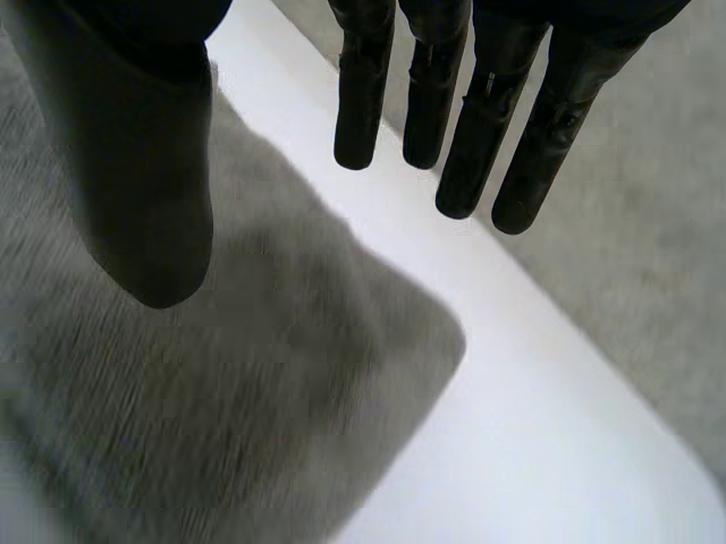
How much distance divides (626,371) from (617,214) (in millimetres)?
203

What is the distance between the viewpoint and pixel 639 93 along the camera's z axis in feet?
1.644

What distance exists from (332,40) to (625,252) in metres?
0.502

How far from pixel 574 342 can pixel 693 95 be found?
0.993 feet

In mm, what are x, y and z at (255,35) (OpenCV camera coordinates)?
(-128, -290, 553)

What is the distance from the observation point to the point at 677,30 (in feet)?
1.554

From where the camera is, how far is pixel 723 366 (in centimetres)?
51.9

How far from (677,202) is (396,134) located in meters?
0.358

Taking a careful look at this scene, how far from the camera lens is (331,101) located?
566 millimetres

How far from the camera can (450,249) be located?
0.496m

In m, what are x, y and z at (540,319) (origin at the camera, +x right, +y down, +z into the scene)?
(0.214, 0.060, 0.525)

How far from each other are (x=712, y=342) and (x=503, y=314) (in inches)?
10.54

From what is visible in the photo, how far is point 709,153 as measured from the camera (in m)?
0.483

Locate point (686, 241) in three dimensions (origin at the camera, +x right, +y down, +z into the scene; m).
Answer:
(0.378, -0.030, 0.510)

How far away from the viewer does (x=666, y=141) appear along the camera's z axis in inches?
19.64

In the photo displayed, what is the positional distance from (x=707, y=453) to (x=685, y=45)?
48.0 cm

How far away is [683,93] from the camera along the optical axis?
48.3cm

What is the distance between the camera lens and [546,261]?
23.20 inches
